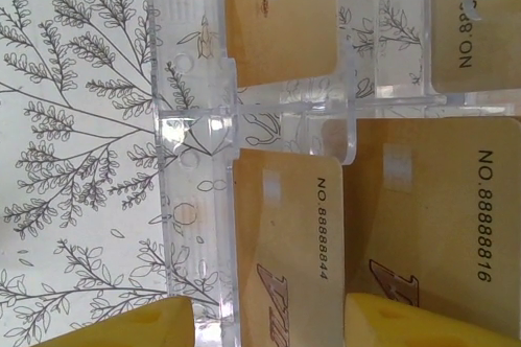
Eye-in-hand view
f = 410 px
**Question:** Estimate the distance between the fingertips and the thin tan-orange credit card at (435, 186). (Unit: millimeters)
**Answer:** 47

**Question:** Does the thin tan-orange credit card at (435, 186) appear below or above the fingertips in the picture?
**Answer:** above

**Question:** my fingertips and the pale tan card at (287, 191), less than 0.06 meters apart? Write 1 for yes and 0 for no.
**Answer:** 1

